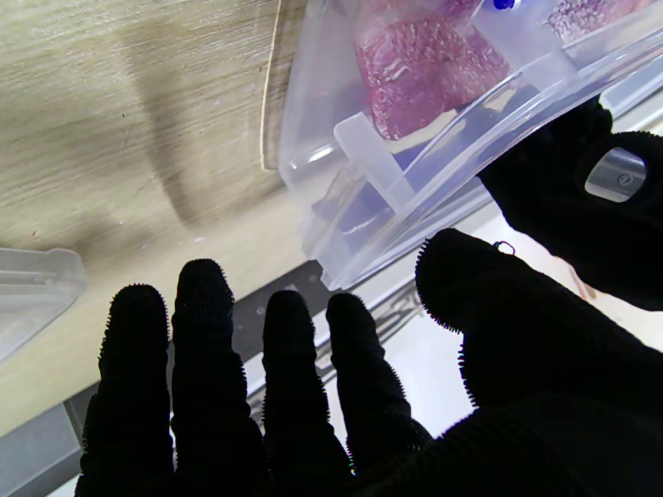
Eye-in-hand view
1. For the spot at (48, 272) and the spot at (554, 315), whose distance to the camera is larger?
A. the spot at (554, 315)
B. the spot at (48, 272)
B.
2. How far from the camera would you say the spot at (447, 393) is?
A. 466 mm
B. 2018 mm
C. 970 mm
D. 4200 mm
A.
3. Of the spot at (341, 31) and the spot at (457, 314), which has the smaller depth?
A. the spot at (457, 314)
B. the spot at (341, 31)
A.
